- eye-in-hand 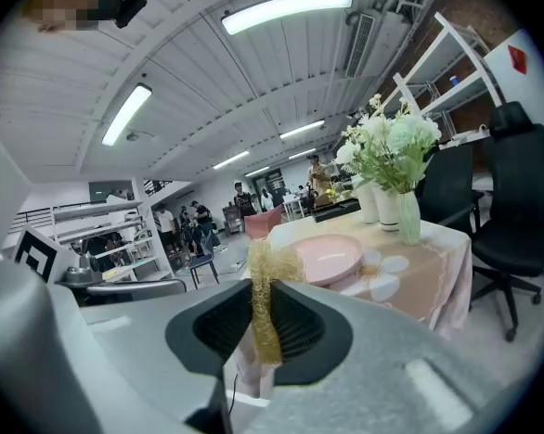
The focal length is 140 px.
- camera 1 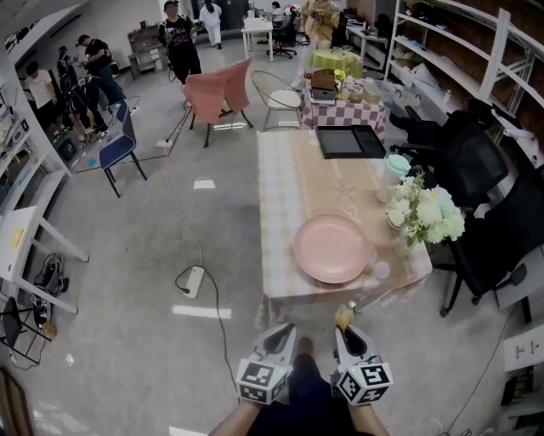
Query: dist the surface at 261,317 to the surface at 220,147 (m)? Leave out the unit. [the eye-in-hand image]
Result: 4.4
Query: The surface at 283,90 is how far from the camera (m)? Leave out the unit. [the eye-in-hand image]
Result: 2.0
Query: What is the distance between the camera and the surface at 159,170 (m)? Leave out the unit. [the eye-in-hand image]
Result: 3.0
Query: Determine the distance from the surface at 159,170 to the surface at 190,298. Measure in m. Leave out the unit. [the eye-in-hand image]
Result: 4.4
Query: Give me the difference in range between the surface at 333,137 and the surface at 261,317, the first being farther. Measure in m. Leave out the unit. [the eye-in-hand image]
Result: 4.5
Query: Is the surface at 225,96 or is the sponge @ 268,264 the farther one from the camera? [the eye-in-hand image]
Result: surface at 225,96
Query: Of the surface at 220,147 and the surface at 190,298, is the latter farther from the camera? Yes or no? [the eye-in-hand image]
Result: no
